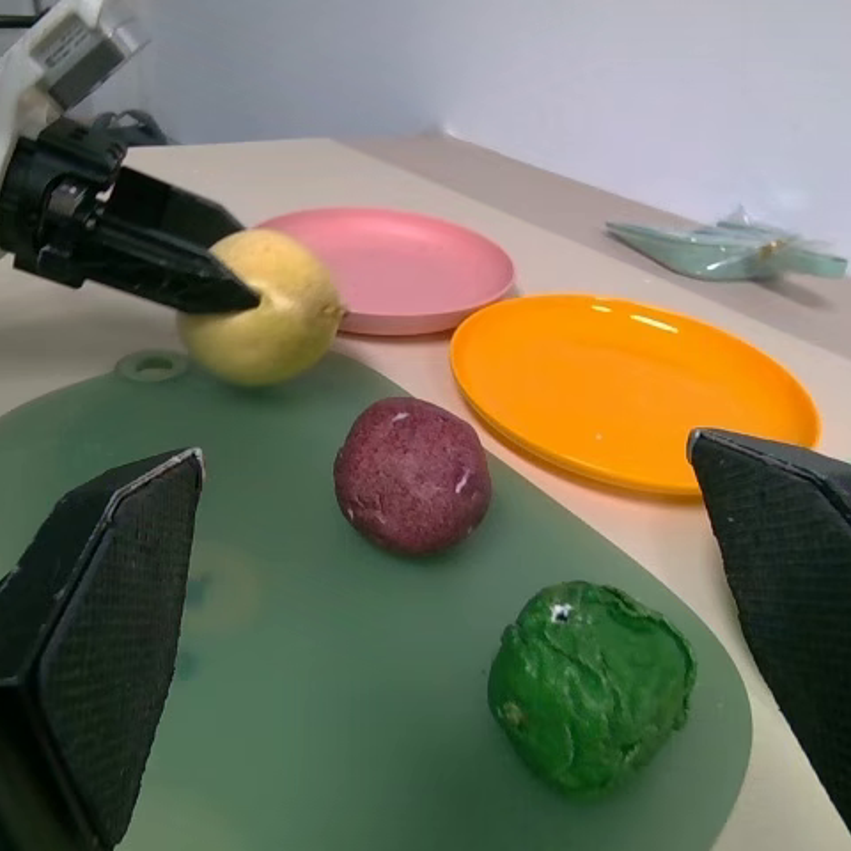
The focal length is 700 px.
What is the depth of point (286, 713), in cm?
21.4
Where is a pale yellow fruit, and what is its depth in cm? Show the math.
Pixel: (266, 344)
Opposite edges: (231, 382), (297, 243)
Span in the image = sqrt((297 - 231)^2 + (382 - 243)^2) = 154 px
Actual span: about 7.0 cm
Depth = focal length * actual span / span in the image = 700 * 7.0 / 154 = 31.8 cm
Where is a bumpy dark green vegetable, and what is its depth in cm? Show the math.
Pixel: (593, 674)
Opposite edges: (520, 754), (654, 612)
Span in the image = sqrt((654 - 520)^2 + (754 - 612)^2) = 195 px
Actual span: about 5.5 cm
Depth = focal length * actual span / span in the image = 700 * 5.5 / 195 = 19.7 cm
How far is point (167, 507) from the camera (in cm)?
8.5
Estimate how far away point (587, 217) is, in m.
0.69
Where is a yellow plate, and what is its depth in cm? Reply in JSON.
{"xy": [601, 385], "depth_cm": 40.3}
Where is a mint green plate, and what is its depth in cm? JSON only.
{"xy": [325, 612], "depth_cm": 24.9}
